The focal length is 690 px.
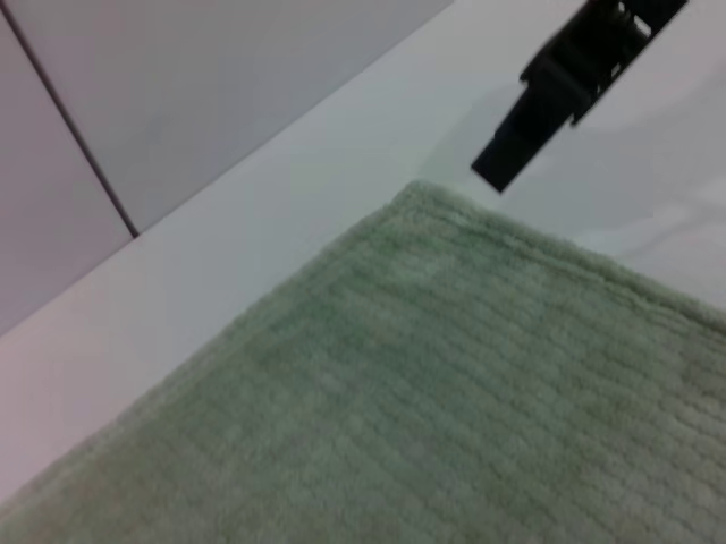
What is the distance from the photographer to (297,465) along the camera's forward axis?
28.9cm

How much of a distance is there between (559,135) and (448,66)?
0.383ft

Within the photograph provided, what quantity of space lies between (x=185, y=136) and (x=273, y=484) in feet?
0.769

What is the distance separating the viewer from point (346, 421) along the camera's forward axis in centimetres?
30.0

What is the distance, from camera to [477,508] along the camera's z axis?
0.263 m

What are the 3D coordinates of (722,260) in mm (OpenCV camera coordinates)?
(171, -7, 326)

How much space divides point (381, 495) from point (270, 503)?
0.148 ft

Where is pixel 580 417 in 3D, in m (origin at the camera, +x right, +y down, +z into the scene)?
(0.091, 0.058, 0.281)

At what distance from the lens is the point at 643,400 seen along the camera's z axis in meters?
0.282

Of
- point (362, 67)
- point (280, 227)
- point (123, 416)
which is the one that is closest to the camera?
point (123, 416)

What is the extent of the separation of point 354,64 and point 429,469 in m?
0.322

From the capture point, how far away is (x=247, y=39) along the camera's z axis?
1.394 feet

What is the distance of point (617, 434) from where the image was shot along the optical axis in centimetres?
27.4

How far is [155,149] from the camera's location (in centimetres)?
41.7

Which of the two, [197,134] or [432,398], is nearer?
[432,398]

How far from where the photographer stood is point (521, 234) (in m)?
0.356

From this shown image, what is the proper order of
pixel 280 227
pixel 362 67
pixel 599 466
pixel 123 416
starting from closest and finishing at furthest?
pixel 599 466 < pixel 123 416 < pixel 280 227 < pixel 362 67

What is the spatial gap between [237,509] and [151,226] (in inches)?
8.68

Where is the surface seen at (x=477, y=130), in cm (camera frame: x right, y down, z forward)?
(7.6, -9.1, 43.4)

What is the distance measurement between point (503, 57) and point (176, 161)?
0.773 ft

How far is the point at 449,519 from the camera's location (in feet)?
0.859

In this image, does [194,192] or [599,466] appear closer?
[599,466]
